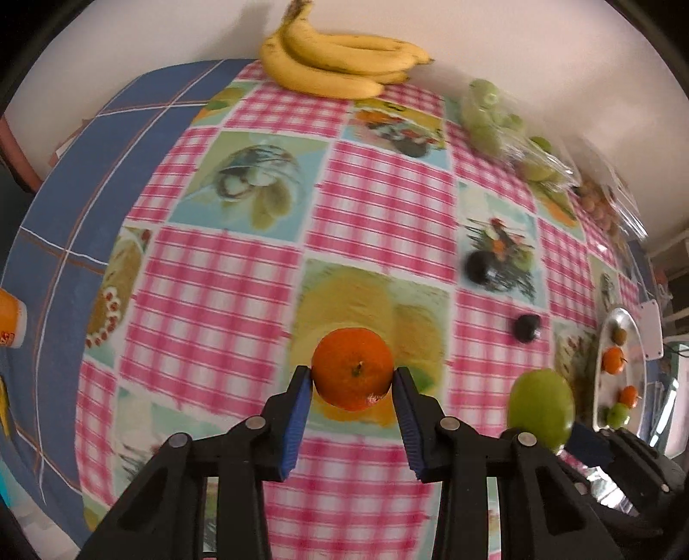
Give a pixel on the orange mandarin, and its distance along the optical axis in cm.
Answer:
(352, 368), 11.0 cm

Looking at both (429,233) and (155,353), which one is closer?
(155,353)

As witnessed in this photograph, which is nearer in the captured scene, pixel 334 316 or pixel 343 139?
pixel 334 316

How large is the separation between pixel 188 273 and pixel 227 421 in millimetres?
108

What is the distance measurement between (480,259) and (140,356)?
27.1 cm

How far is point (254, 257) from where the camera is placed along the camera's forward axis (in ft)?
0.590

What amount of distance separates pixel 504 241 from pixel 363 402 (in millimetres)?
217

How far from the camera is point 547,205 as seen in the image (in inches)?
10.46

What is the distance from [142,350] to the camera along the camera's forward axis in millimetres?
146

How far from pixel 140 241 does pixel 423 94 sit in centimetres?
40.6

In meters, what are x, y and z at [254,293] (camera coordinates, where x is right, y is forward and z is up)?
(-0.065, 0.174, 0.007)

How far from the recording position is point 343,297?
0.603 feet

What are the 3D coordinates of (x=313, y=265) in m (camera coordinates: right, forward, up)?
(-0.025, 0.186, 0.027)

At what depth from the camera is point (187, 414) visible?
0.142 meters

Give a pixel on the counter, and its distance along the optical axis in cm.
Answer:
(379, 207), 21.0 cm

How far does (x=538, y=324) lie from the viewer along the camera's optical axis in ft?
0.612

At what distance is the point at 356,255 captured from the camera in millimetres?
194

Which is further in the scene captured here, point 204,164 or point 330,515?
point 204,164

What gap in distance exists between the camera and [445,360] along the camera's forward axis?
0.185 meters
